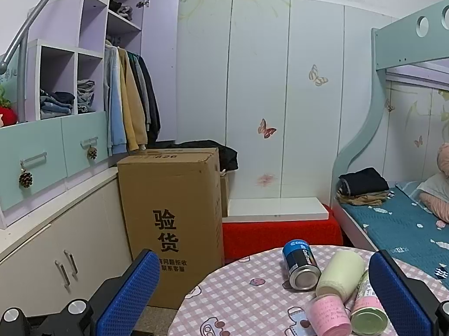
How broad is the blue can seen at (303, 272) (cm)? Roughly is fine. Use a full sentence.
To fit around the blue can seen at (303, 272), the fingers should spread 6 centimetres.
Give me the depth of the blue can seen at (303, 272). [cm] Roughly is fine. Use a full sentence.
The blue can seen at (303, 272) appears at a camera distance of 49 centimetres.
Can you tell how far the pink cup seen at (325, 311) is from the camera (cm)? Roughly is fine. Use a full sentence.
Seen from the camera, the pink cup seen at (325, 311) lies at a depth of 37 centimetres.
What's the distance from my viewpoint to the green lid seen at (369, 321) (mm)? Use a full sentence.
The green lid seen at (369, 321) is at a depth of 360 millimetres.
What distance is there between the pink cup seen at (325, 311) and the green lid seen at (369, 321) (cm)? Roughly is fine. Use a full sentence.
As the crow flies, the pink cup seen at (325, 311) to the green lid seen at (369, 321) is 8 centimetres.
